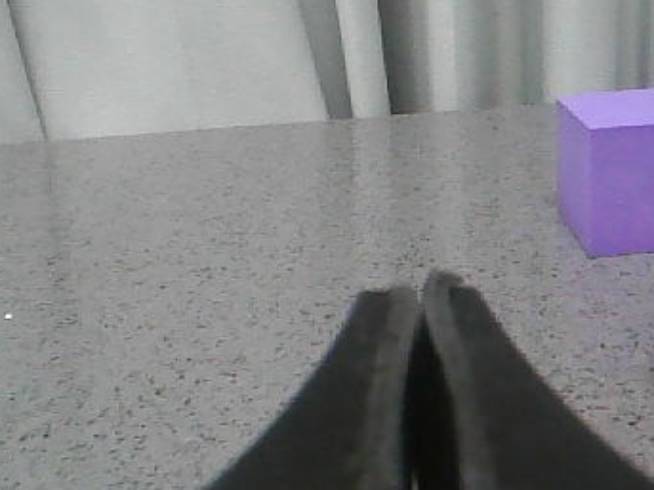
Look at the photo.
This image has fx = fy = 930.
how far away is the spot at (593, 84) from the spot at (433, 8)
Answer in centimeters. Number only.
12.9
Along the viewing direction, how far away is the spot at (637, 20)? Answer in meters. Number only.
0.667
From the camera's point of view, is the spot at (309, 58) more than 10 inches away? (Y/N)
Y
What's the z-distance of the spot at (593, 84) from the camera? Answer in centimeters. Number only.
65.5
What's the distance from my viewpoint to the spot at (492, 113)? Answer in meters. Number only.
0.647
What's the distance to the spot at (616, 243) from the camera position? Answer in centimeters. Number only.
40.6
